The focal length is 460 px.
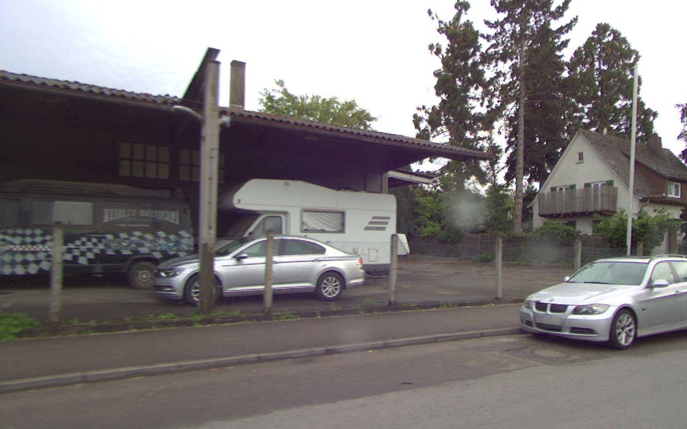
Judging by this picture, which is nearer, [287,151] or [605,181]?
[287,151]

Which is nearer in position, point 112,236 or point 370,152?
point 112,236

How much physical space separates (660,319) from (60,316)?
32.4ft

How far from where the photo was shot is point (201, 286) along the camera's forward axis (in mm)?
8179

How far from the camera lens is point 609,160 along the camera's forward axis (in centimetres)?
3110

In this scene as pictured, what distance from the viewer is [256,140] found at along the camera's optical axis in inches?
577

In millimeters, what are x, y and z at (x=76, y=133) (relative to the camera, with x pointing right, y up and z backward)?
(-7323, 2131, -13111)

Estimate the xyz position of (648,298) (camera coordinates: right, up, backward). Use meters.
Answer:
(5.08, -1.35, -7.35)

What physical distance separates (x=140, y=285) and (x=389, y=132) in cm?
781

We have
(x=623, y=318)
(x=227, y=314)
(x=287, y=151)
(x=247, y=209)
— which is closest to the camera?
(x=623, y=318)

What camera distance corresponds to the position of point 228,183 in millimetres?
13297

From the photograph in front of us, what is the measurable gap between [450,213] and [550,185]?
7.96 meters

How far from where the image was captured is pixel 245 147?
15.2 m

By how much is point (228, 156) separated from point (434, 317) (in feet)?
29.3

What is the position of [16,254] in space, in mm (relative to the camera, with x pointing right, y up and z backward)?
(-7022, -848, -10216)

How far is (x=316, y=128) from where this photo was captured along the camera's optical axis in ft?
34.6

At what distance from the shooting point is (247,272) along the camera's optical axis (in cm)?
963

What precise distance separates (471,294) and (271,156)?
26.1ft

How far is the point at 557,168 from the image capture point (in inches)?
1369

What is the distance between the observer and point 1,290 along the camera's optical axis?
988 centimetres

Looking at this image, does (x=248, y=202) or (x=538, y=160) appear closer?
(x=248, y=202)

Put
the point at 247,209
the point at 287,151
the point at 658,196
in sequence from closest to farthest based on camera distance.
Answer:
the point at 247,209 < the point at 287,151 < the point at 658,196

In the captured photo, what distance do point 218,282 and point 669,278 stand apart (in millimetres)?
8532
